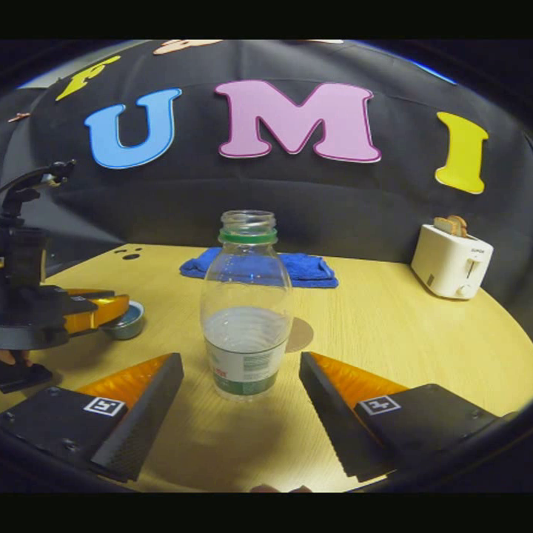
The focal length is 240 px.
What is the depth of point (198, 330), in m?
0.358
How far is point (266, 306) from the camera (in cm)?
14.6
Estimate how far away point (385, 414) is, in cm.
6.4
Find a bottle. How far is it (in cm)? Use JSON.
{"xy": [248, 287], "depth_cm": 14.2}
